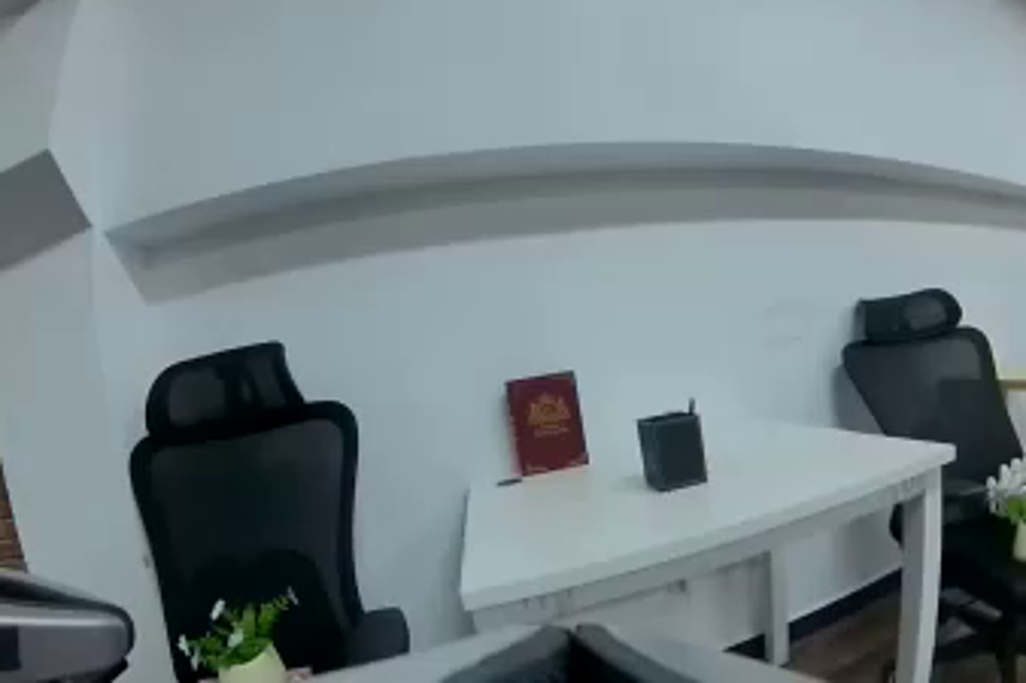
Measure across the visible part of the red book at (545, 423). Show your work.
Actual size ≈ 16.7 cm
Endpoints: (510, 430), (581, 418)
Size in pixels = √((581 − 510)² + (430 − 418)²) = 72 px
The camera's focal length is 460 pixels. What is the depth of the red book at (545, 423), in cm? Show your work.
Depth = focal length × actual size / size in pixels = 460 × 16.7 / 72 = 106.7 cm
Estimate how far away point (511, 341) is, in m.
1.088
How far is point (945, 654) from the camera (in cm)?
107.5
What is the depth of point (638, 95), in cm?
98.1
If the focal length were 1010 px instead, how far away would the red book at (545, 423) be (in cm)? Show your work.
Depth = focal length × actual size / size in pixels = 1010 × 16.7 / 72 = 234.3 cm
